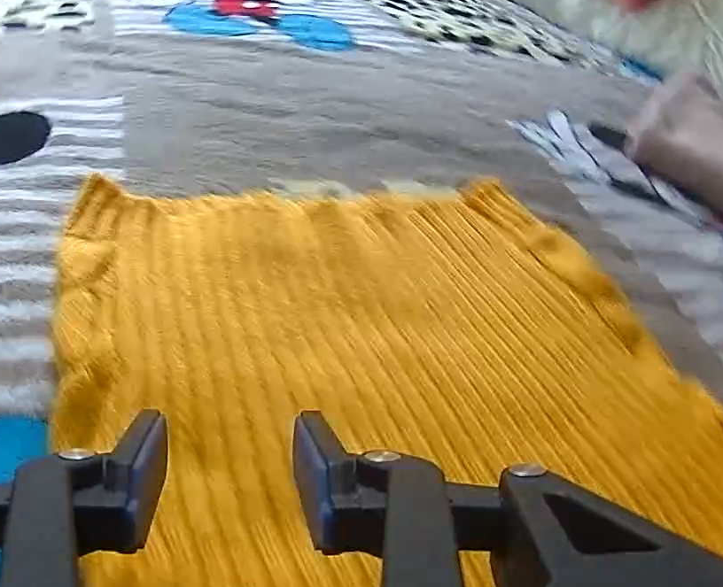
how far away is the surface at 497,14 from the camera in this shot
A. 179 centimetres
B. 88 centimetres
=> B
What's the z-distance of the surface at 55,307 from the camera?
A. 40 centimetres
B. 23 centimetres
=> B
Need the farther of the surface at 414,149 and the surface at 104,516 from the camera.
A. the surface at 414,149
B. the surface at 104,516
=> A
Please identify which of the surface at 489,401 and the surface at 183,220 is nearest the camera.
A. the surface at 183,220
B. the surface at 489,401
=> B
For this image, determine the depth of the surface at 259,83.
A. 47 centimetres
B. 95 centimetres
=> A
